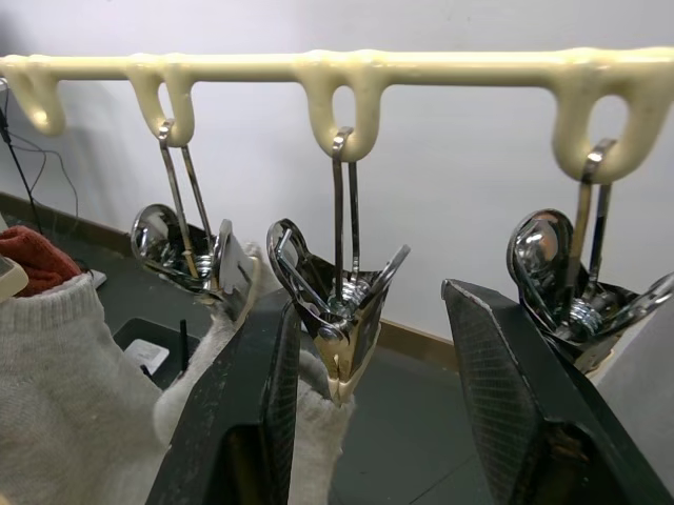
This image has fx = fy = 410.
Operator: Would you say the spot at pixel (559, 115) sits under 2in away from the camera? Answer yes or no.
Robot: no
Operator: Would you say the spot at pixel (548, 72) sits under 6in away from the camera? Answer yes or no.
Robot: yes
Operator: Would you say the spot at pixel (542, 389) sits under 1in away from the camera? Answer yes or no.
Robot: no
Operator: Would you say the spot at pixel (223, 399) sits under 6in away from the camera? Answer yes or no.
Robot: yes
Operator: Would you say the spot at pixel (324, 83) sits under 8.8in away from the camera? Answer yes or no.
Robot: yes
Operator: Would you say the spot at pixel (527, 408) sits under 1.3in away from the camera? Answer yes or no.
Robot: no
